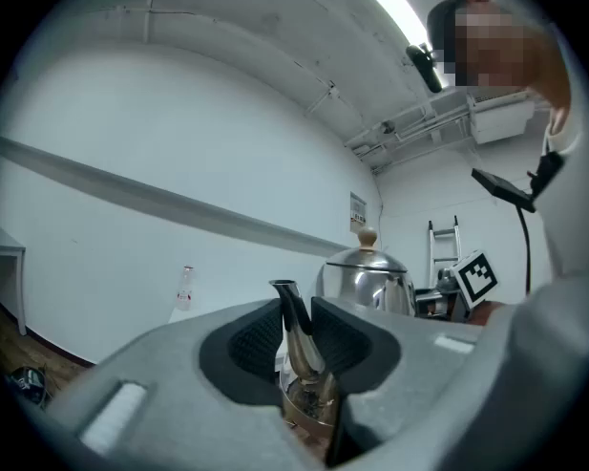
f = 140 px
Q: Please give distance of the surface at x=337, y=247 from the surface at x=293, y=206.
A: ~83 cm
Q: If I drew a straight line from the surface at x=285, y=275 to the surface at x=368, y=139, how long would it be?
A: ~216 cm
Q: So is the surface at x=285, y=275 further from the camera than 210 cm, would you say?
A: No
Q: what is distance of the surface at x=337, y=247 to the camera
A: ~170 cm
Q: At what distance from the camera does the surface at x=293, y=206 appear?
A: ~121 cm
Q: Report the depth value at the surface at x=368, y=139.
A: ~171 cm
